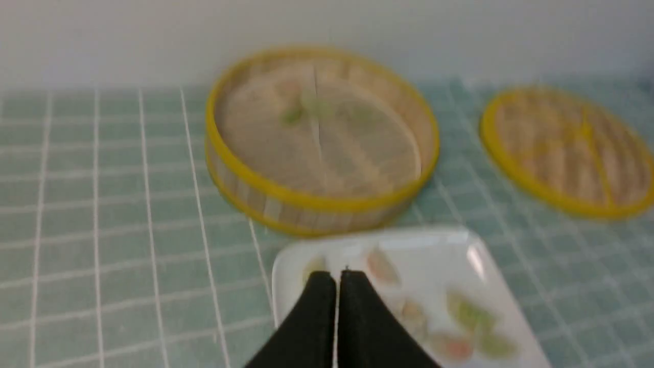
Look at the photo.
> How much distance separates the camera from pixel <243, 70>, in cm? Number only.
54.4
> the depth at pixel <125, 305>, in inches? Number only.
15.6
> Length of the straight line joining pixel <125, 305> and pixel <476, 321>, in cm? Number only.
31.8
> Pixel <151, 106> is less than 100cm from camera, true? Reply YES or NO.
YES
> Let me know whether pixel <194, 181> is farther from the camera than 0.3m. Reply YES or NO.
YES
